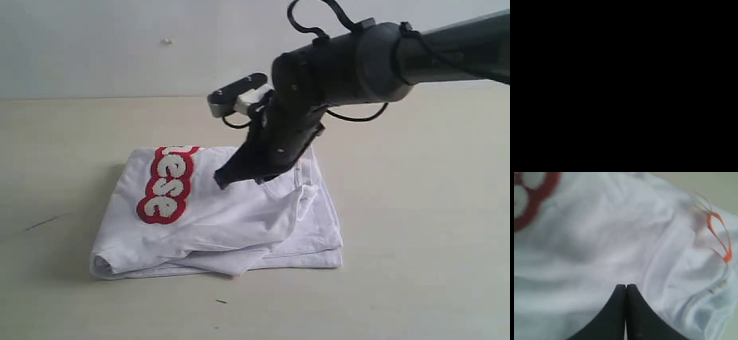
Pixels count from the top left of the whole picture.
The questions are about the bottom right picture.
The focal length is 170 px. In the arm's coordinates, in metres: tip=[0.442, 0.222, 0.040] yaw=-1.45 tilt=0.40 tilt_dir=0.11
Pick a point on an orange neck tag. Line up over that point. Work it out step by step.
Orange neck tag: pixel (720, 238)
Going straight down, the gripper lands at: (623, 281)
Error right in the image: about 0.106 m
Error up in the image: about 0.050 m
Image right, in the arm's axes = (cos(yaw), sin(yaw)) = (cos(-1.45), sin(-1.45)) = (0.121, -0.993)
Image up, in the arm's axes = (-sin(yaw), cos(yaw)) = (0.993, 0.121)
Move = error right * image right + error up * image up = 0.106 * (0.121, -0.993) + 0.050 * (0.993, 0.121) = (0.062, -0.099) m
Target = tip + move = (0.442, 0.222) + (0.062, -0.099) = (0.504, 0.123) m
Length of the move = sqrt(0.062^2 + (-0.099)^2) = 0.117 m
Lined up to begin with (within 0.02 m)? 0.117 >= 0.02, so no
